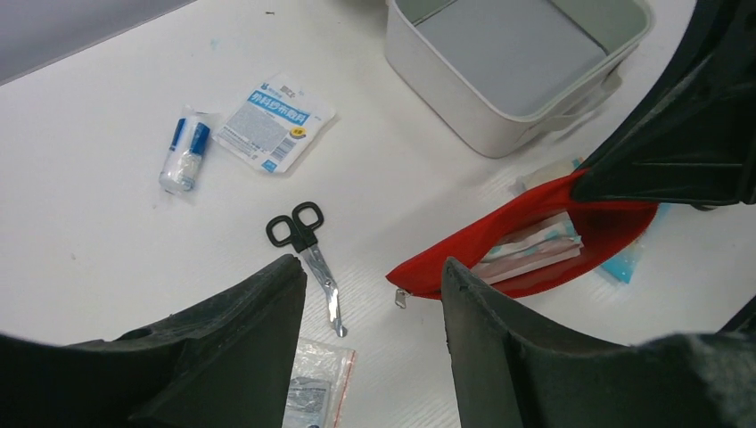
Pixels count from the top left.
**What is the distance that the fingertips are from the red pouch at column 610, row 223, in centimetres?**
20 centimeters

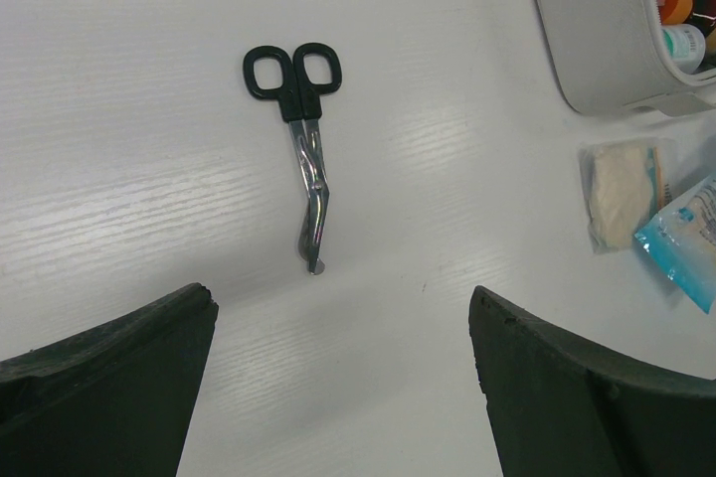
**What is the distance that the fingertips are from the scissors at column 298, row 93, in centimetres?**
17 centimeters

